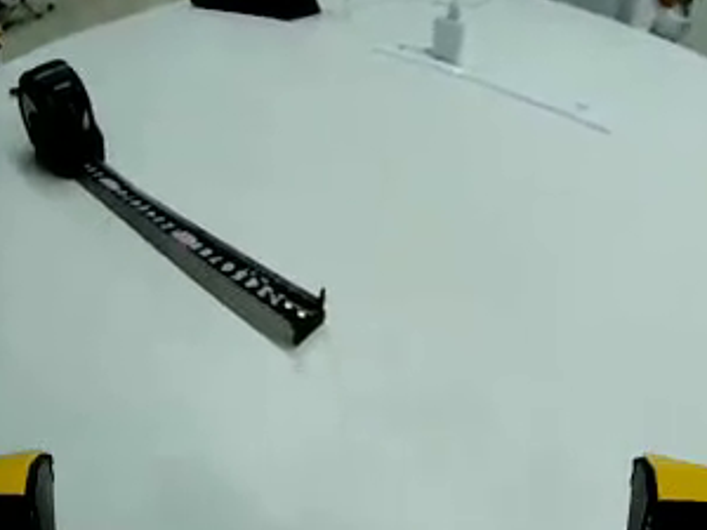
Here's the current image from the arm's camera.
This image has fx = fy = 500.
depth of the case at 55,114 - 327 millimetres
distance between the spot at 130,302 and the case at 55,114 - 188 millimetres
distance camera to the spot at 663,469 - 94 millimetres
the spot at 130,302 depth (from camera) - 259 millimetres
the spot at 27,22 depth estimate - 2679 millimetres
